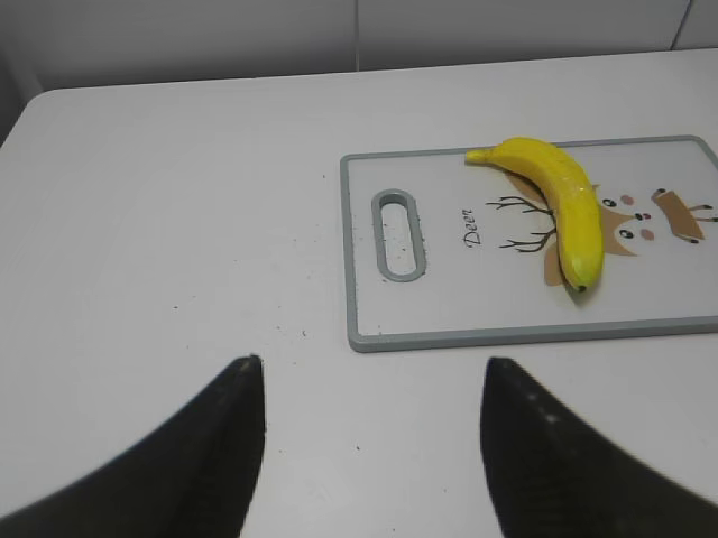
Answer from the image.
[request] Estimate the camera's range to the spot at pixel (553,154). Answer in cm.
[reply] I'd say 50.5 centimeters.
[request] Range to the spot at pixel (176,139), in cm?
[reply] Close to 60.1 centimeters.
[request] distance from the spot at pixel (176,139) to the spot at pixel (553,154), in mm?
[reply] Just about 390 millimeters.
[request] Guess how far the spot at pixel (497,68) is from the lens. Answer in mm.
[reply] The depth is 685 millimeters.
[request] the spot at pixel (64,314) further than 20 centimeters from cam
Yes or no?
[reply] Yes.
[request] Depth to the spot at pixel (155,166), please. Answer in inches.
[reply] Maybe 22.5 inches.
